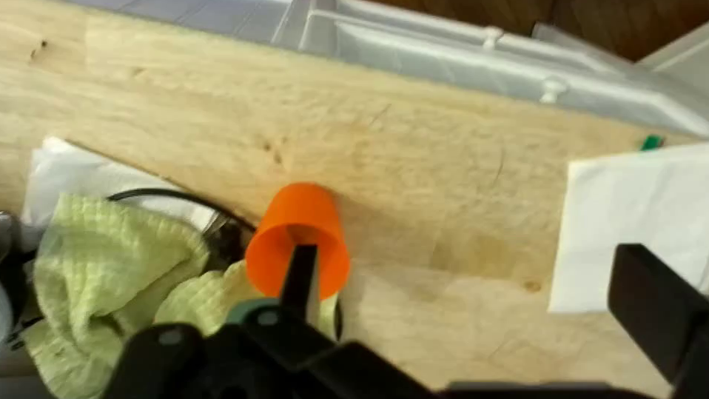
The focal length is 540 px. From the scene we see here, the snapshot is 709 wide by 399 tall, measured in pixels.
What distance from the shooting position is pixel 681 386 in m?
0.086

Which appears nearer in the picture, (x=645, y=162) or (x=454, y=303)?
(x=645, y=162)

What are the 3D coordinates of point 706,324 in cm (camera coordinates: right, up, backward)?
(7.3, -2.6, -11.2)

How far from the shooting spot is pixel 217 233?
1.531 ft

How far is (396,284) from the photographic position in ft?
1.716

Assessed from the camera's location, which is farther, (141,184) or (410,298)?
(410,298)

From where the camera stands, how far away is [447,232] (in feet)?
1.627

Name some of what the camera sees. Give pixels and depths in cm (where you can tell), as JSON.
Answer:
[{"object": "orange cup", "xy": [297, 228]}, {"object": "white napkin", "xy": [643, 220], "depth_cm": 49.9}]

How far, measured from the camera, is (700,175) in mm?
480

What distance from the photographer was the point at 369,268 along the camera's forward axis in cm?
51.2

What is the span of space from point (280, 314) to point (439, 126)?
0.349m

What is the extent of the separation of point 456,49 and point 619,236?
0.795ft

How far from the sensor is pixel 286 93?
427 mm

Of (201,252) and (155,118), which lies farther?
(201,252)

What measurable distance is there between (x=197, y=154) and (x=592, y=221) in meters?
0.357

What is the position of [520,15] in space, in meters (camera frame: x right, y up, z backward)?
(0.382, 0.422, -1.242)

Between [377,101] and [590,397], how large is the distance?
0.358m

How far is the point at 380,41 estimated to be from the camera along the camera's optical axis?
21.79 inches
